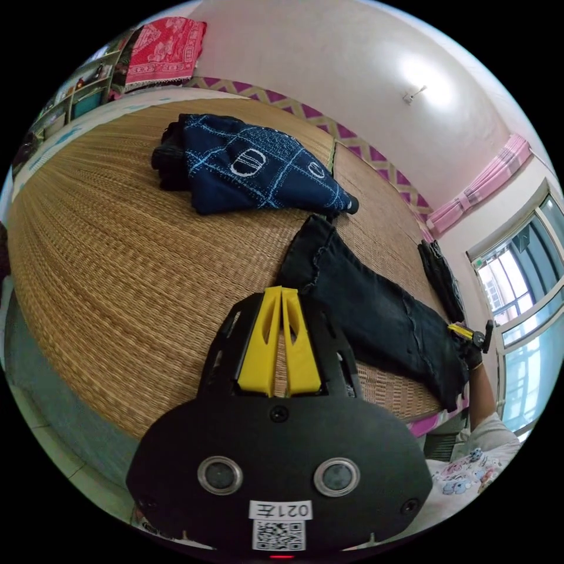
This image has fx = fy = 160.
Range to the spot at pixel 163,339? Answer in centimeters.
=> 15.3
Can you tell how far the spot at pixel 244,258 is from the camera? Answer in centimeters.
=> 25.0
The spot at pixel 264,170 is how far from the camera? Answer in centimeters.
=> 28.3
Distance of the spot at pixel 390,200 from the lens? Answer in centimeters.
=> 111.9
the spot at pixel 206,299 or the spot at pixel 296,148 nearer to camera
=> spot at pixel 206,299
